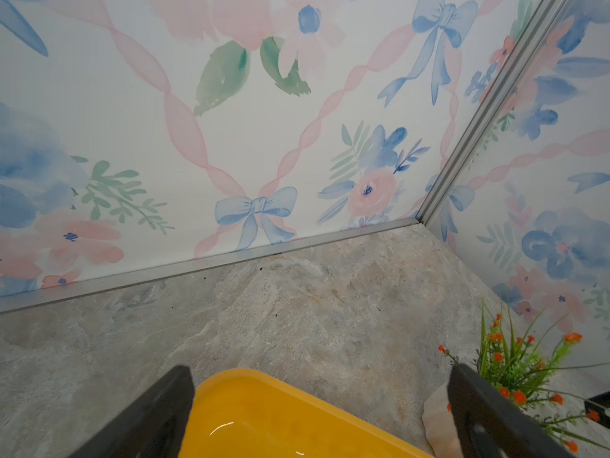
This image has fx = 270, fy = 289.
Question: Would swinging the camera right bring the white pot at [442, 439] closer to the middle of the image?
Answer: Yes

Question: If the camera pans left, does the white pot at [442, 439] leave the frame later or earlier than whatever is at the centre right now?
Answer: Earlier

